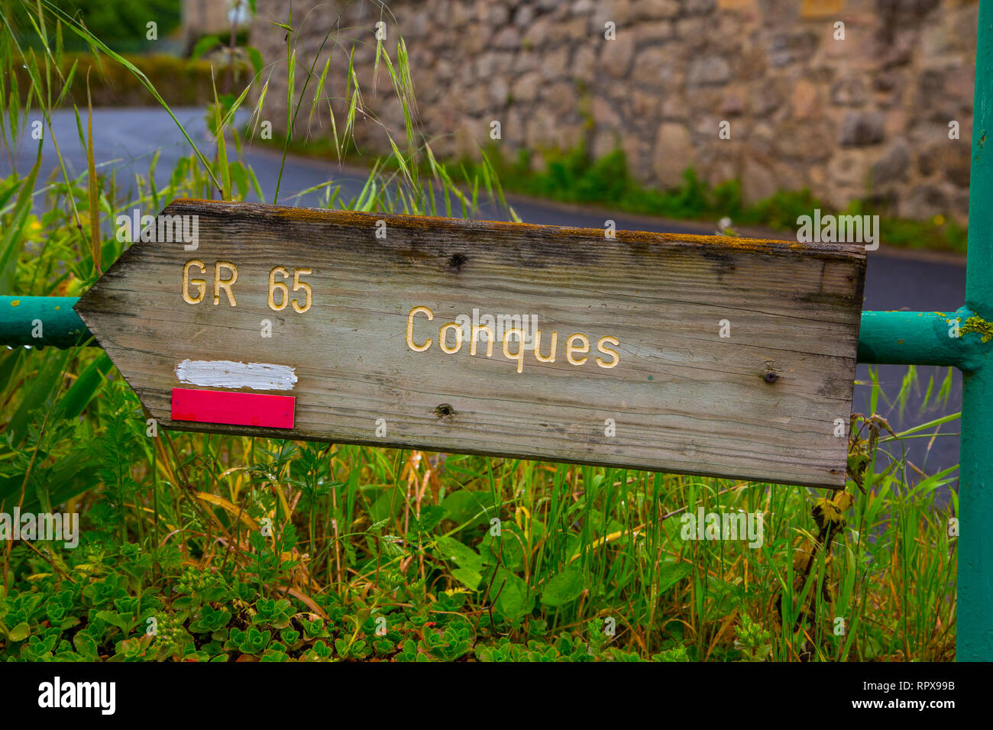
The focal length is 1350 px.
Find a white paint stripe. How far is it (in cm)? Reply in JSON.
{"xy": [237, 375], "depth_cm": 111.2}
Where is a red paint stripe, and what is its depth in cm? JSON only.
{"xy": [232, 408], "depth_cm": 111.1}
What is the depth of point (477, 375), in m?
1.088
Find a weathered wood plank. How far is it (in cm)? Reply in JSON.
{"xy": [487, 396], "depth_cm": 108.8}
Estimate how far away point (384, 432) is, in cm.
109.9
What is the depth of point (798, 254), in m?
1.061
